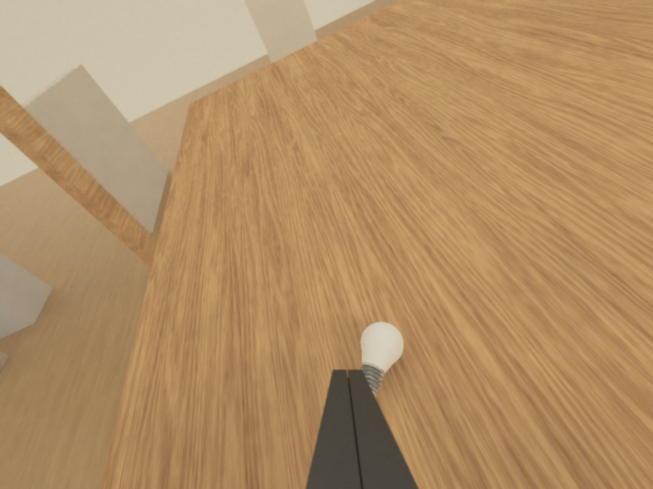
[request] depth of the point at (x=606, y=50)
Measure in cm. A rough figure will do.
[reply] 30
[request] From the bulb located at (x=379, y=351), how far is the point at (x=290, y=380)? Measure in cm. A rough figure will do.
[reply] 6
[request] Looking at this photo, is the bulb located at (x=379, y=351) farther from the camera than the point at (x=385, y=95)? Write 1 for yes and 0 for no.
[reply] 0
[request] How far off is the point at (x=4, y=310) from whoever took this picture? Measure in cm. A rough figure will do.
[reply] 171
